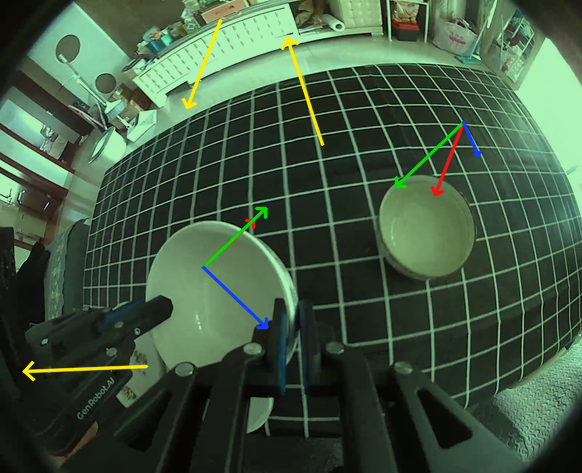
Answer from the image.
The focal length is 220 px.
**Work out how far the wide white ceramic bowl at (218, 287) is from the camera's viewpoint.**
6.0 inches.

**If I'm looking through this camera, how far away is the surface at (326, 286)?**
9.6 inches.

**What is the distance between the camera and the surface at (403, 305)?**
8.6 inches.

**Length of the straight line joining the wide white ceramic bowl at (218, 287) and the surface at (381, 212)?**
6.1 inches.

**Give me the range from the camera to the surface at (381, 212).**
7.6 inches.

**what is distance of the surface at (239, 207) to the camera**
11.8 inches.

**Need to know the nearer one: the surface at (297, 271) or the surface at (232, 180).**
The surface at (297, 271).

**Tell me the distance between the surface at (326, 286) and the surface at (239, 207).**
6.2 inches.

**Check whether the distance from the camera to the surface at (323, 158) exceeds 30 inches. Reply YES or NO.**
NO.

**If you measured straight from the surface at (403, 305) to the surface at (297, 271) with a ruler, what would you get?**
5.0 inches.

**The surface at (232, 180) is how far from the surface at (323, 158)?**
5.4 inches.

